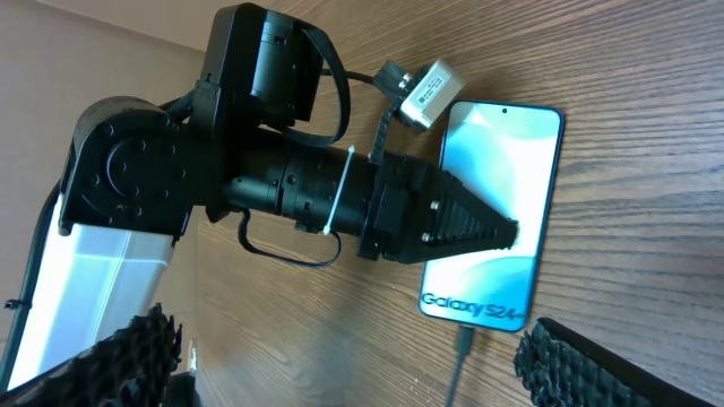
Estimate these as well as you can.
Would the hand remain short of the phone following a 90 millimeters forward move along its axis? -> Yes
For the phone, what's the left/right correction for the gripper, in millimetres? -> right by 104
